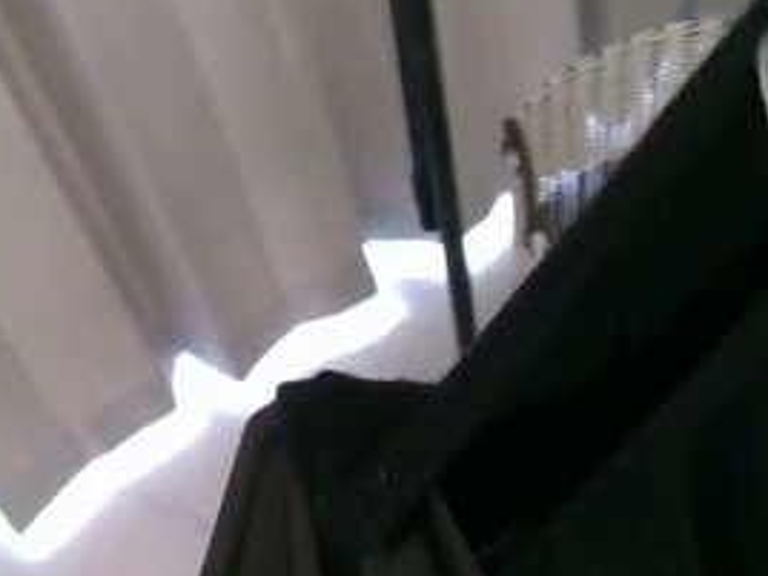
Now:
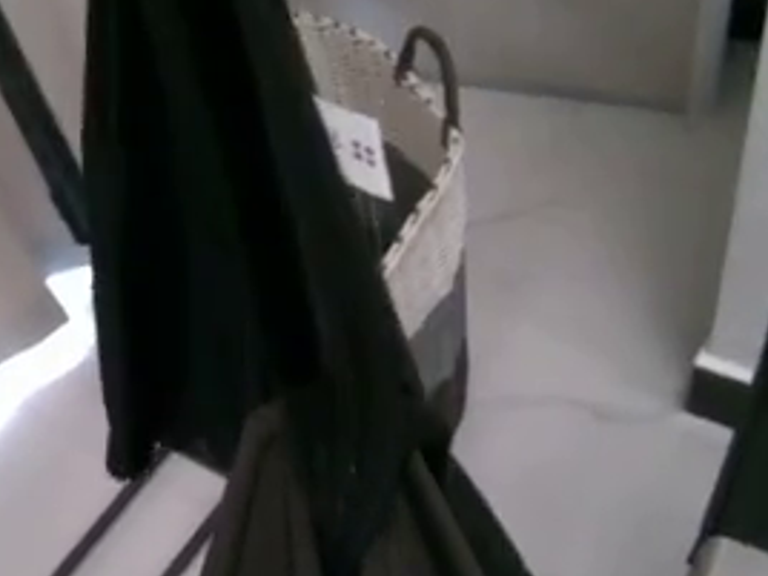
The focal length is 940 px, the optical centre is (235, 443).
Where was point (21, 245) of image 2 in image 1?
[354, 205]
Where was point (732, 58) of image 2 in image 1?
out of view
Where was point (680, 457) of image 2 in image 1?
out of view
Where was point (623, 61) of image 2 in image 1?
out of view
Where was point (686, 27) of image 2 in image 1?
out of view
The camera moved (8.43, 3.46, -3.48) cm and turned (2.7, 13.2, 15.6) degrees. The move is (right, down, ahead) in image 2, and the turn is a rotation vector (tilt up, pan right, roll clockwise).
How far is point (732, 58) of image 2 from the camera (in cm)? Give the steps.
Match in image 1: out of view, so can't triangulate
Depth ≈ 153.0 cm
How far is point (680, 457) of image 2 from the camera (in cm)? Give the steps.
Match in image 1: out of view, so can't triangulate
Depth ≈ 115.5 cm
